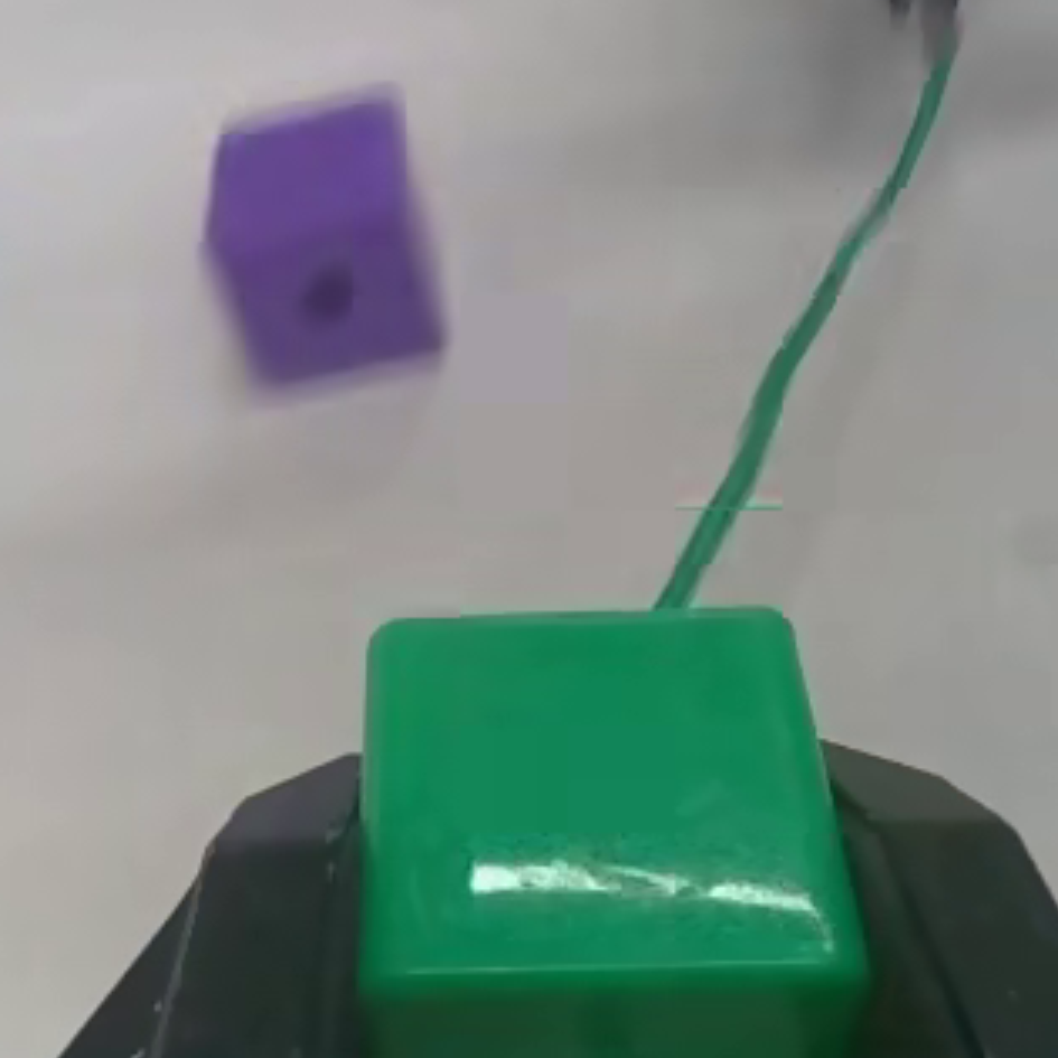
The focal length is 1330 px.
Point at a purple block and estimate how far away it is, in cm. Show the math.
Pixel: (314, 226)
Opposite edges: (290, 111), (342, 372)
Apparent span = sqrt((342 - 290)^2 + (372 - 111)^2) = 266 px
Actual span: about 3.8 cm
Depth = focal length * actual span / apparent span = 1330 * 3.8 / 266 = 19.0 cm
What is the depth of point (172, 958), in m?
0.070
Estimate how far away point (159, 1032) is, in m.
0.065
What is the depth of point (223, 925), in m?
0.070
